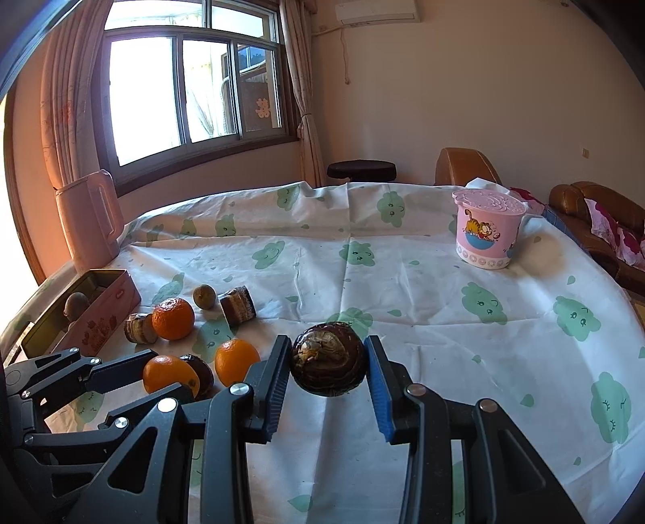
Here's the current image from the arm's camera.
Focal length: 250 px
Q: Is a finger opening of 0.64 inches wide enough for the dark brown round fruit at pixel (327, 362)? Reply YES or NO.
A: NO
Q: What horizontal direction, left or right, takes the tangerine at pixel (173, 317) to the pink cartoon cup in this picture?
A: Right
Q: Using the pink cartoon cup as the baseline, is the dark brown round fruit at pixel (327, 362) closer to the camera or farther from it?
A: Closer
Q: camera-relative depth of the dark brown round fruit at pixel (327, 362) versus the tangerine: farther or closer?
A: Closer
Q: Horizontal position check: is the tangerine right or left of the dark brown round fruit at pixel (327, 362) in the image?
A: Left
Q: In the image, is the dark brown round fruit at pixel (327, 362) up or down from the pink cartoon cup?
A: Down
